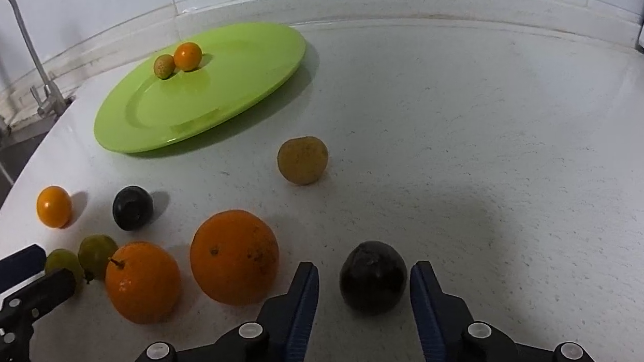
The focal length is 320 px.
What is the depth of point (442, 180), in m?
0.179
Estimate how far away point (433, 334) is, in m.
0.081
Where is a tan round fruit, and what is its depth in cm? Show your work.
Location: (303, 159)
Edge pixels: (277, 161), (328, 161)
Span in the image = 328 - 277 = 51 px
Real span ~ 2.8 cm
Depth = focal length * real span / span in the image = 320 * 2.8 / 51 = 17.6 cm
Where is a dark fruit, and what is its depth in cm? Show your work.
Location: (373, 277)
Edge pixels: (356, 312), (390, 245)
Span in the image = sqrt((390 - 356)**2 + (312 - 245)**2) = 75 px
Real span ~ 3.0 cm
Depth = focal length * real span / span in the image = 320 * 3.0 / 75 = 12.8 cm
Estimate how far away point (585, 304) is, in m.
0.122
